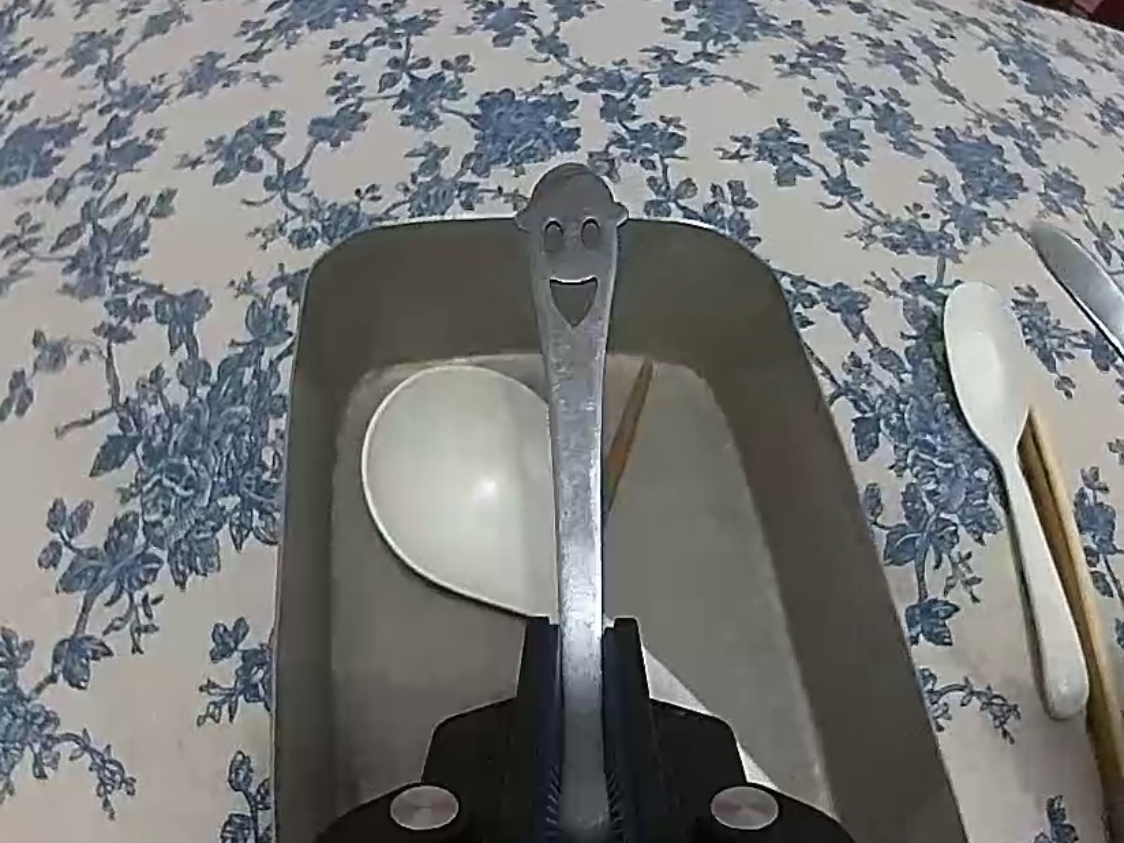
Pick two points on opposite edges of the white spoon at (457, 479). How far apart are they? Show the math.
Actual span ≈ 5.9 cm
Opposite edges: (453, 363), (461, 596)
Span in the image = √((461 − 453)² + (596 − 363)²) = 233 px
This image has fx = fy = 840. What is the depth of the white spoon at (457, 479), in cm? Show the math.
Distance from the camera = focal length × actual span / span in the image = 840 × 5.9 / 233 = 21.3 cm
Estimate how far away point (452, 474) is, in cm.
20.1
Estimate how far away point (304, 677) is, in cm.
16.2
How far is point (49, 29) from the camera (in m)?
0.381
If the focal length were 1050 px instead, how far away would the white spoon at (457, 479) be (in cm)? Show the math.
Distance from the camera = focal length × actual span / span in the image = 1050 × 5.9 / 233 = 26.6 cm
